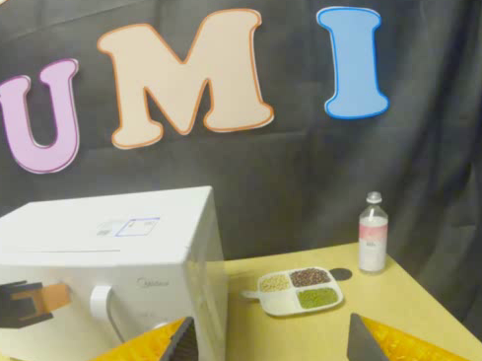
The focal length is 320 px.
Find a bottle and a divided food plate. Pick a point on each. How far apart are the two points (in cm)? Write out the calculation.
Bottle: at (373, 223), depth ≈ 59.9 cm
Divided food plate: at (294, 292), depth ≈ 57.9 cm
Offset in the image plane ≈ 21.6 cm
Depth offset = 59.9 − 57.9 = 2.0 cm
Total distance = √(offset in the image plane² + depth offset²) = √(21.6² + 2.0²) = 21.7 cm
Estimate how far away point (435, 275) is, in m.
0.84
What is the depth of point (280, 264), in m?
0.71
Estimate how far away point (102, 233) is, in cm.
35.9
